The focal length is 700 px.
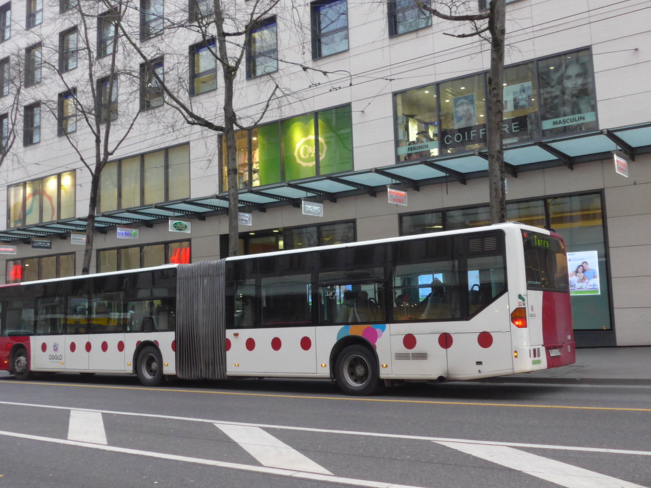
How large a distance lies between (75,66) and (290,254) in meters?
23.0

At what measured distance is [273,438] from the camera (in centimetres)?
833

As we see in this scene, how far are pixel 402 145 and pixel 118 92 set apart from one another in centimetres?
1330

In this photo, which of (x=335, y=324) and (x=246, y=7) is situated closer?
(x=335, y=324)

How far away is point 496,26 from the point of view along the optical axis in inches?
574

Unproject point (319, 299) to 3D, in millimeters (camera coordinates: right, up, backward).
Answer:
(-109, -1045, -13411)

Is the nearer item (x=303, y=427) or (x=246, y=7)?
(x=303, y=427)

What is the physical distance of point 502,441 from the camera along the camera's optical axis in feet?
25.1

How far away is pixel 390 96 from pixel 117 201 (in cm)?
1426

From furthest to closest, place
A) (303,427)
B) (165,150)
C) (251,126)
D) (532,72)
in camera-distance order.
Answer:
(165,150) → (251,126) → (532,72) → (303,427)

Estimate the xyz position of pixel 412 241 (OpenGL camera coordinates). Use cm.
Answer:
(153, 4, -1233)

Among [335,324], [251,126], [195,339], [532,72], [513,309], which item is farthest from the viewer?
[251,126]

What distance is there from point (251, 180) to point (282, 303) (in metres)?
12.0

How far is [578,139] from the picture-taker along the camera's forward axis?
16.7 meters

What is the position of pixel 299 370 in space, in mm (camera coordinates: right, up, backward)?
(-502, -2412, -13553)

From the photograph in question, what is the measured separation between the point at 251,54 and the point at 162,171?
21.9 ft

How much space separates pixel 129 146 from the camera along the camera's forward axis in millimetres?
29767

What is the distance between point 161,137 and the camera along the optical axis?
28.2 meters

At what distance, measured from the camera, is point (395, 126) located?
853 inches

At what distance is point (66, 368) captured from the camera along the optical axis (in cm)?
1866

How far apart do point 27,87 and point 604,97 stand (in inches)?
1041

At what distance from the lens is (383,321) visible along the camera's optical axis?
40.9 feet

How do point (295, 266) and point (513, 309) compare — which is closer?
point (513, 309)
